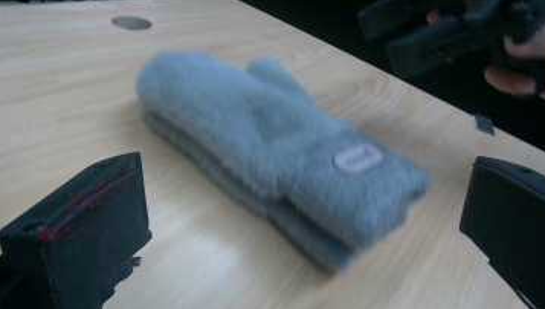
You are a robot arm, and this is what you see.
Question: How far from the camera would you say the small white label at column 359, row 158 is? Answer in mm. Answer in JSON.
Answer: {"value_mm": 189}

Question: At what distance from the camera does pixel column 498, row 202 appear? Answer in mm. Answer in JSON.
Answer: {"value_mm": 79}

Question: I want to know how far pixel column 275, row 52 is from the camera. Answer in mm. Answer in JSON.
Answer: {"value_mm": 458}

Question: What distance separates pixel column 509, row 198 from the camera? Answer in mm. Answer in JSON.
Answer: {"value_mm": 76}

